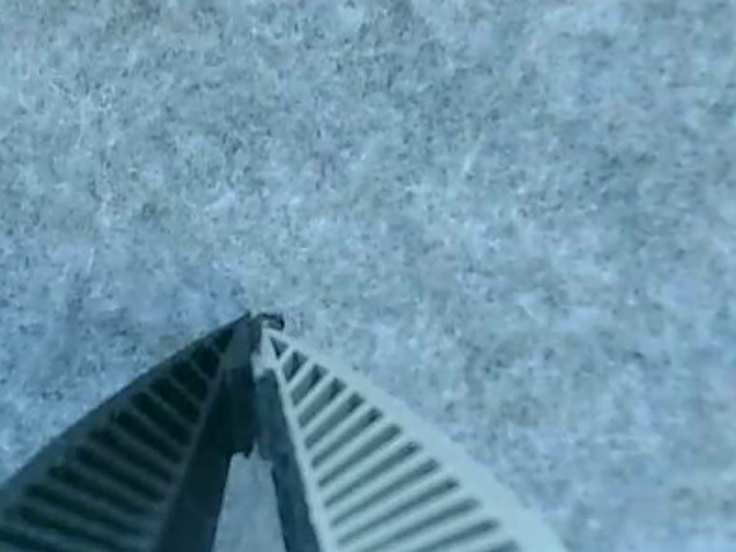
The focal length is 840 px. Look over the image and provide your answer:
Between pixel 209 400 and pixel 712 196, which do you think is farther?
pixel 712 196

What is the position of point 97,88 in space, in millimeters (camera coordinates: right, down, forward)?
(-46, -32, 137)

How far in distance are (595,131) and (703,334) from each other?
0.112 ft

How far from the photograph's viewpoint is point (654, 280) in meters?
0.133

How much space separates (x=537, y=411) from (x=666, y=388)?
1.9cm

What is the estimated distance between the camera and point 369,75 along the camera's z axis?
0.135 meters

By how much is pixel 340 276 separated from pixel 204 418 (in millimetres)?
36

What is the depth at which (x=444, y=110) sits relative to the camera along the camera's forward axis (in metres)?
0.134

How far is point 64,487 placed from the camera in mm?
93

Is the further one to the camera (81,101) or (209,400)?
(81,101)

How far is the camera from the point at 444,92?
0.134 metres

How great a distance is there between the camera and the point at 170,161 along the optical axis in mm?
137

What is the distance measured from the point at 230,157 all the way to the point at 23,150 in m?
0.036

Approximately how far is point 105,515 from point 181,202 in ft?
0.195

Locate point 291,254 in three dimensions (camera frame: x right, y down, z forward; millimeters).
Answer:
(-12, -3, 135)

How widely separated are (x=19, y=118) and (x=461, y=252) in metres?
0.078

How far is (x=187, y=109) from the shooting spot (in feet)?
0.448

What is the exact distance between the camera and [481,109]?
0.134m

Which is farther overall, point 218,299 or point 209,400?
point 218,299

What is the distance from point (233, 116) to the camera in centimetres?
13.6

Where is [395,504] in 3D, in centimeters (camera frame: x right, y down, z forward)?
(0.3, 2.4, 9.2)
